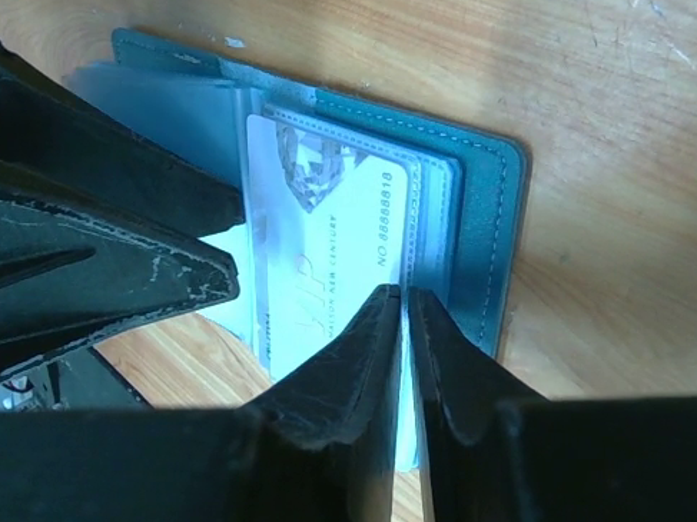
The sideways correction needed to align the end effector with the pale credit card is 1.7 centimeters left.
The pale credit card lies ahead of the gripper tips, along the gripper axis, by 2.4 centimeters.
